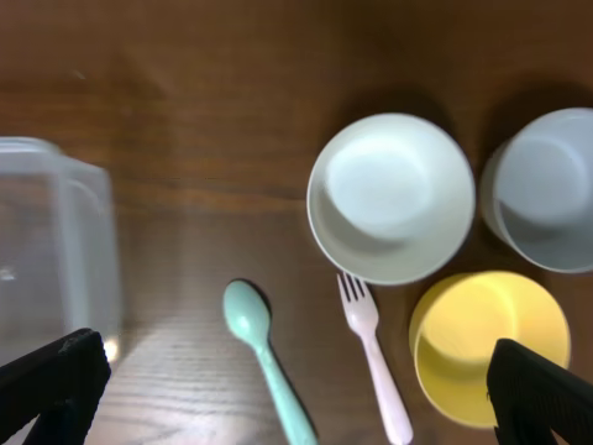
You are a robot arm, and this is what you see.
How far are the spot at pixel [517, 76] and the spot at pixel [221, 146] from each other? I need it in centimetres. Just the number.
24.8
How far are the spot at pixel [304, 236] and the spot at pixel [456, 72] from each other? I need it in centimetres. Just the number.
18.2
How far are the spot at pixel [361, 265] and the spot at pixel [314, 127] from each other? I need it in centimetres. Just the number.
11.4
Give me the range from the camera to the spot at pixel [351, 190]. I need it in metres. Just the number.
0.324
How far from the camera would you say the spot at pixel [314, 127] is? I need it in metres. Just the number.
0.320
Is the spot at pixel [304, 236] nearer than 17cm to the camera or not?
No
